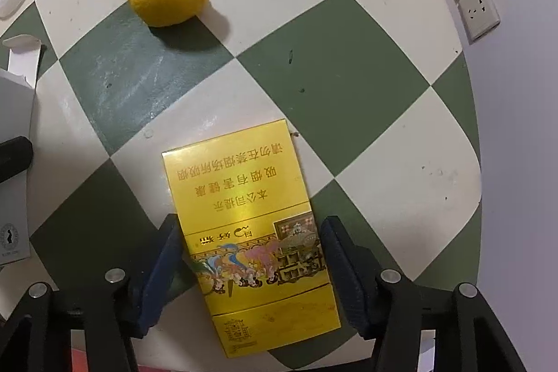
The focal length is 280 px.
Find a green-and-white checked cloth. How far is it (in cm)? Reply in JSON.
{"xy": [326, 27], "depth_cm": 14.9}
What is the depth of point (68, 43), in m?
0.15
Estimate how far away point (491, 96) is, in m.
0.36
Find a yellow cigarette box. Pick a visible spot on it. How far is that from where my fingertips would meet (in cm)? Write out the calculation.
Where the fingertips would meet: at (254, 226), depth ≈ 12.9 cm
Yellow cigarette box: at (237, 187), depth ≈ 11.4 cm
Forward = object depth − fingertip depth = 11.4 − 12.9 = -1.5 cm
Right of the fingertips ≈ -0.7 cm
Down from the fingertips ≈ -2.1 cm
Total distance = √(forward² + right² + down²) = √((-1.5)² + (-0.7)² + (-2.1)²) = 2.7 cm
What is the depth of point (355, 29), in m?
0.15
